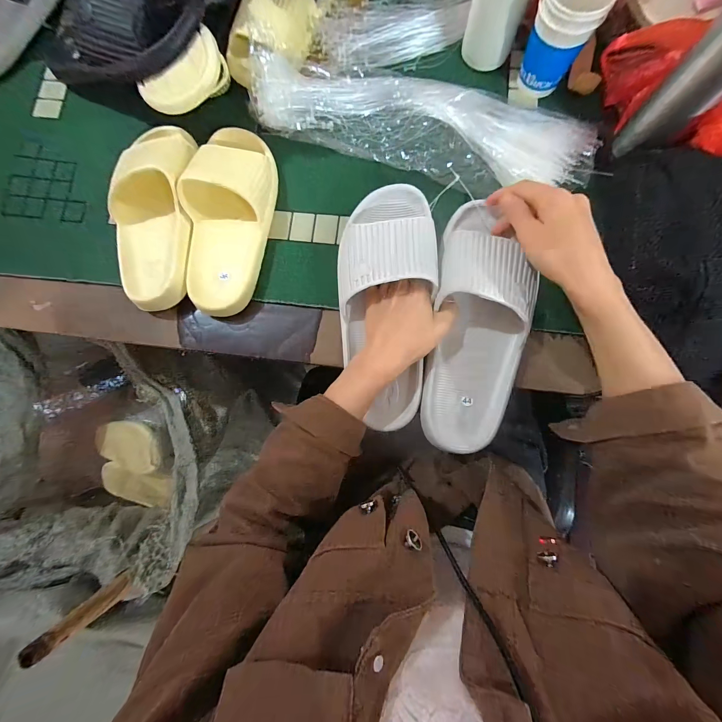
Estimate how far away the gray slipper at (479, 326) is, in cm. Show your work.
Edge pixels: (484, 201), (452, 453)
Real span parallel to the image plane ≈ 28.2 cm
Apparent span = √((484 - 452)² + (453 - 201)²) = 254 px
Focal length ≈ 310 px
Depth = focal length · real span / apparent span = 310 · 28.2 / 254 = 34.4 cm
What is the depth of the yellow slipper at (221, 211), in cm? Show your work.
Edge pixels: (227, 128), (227, 317)
Real span parallel to the image plane ≈ 22.9 cm
Apparent span = 317 - 128 = 189 px
Depth = focal length · real span / apparent span = 310 · 22.9 / 189 = 37.6 cm
